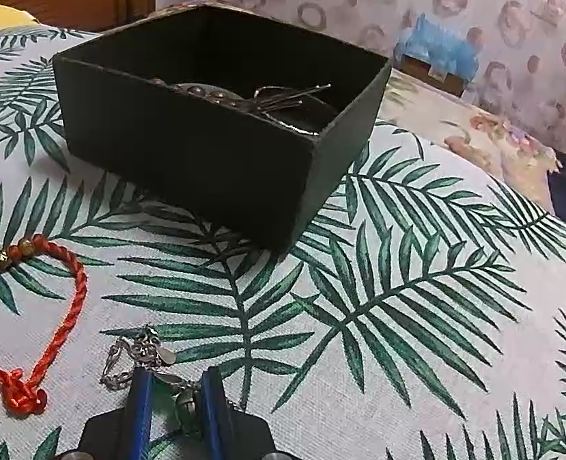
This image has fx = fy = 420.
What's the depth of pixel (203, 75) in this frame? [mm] ~267 mm
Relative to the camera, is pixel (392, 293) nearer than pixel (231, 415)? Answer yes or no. no
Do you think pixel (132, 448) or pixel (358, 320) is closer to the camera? pixel (132, 448)
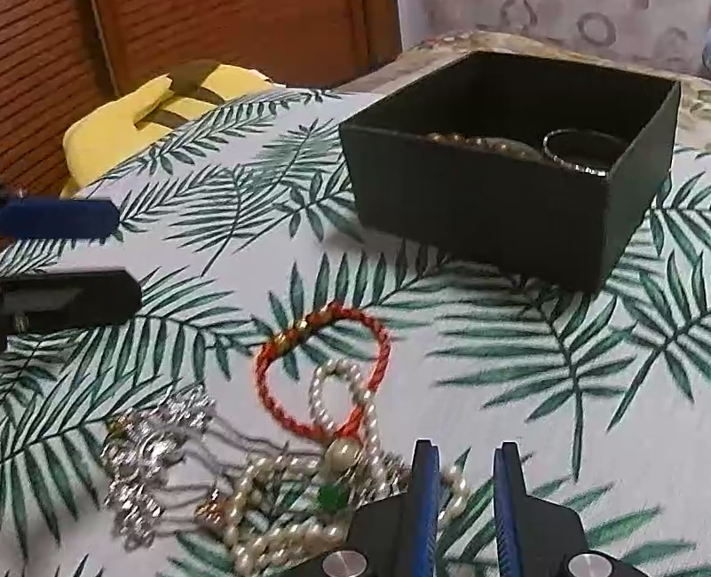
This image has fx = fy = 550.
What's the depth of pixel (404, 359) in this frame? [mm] ~203 mm
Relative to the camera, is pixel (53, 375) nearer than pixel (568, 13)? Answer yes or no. yes
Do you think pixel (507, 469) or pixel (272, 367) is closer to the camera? pixel (507, 469)
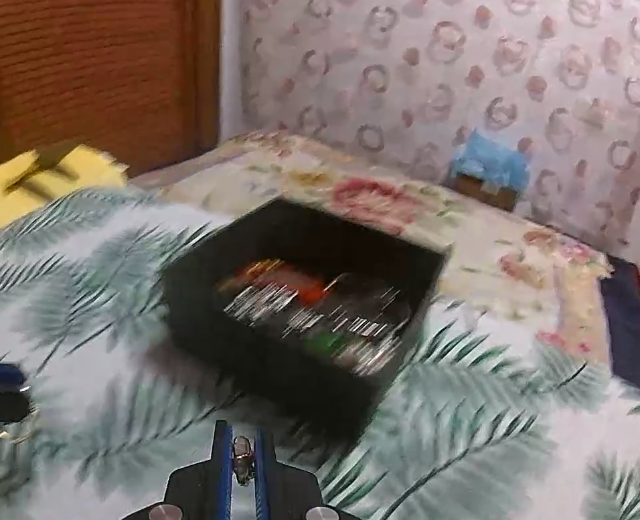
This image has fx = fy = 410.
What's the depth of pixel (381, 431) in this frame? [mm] ~202 mm
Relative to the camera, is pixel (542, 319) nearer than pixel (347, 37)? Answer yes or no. yes
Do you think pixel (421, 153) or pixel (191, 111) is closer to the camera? pixel (191, 111)
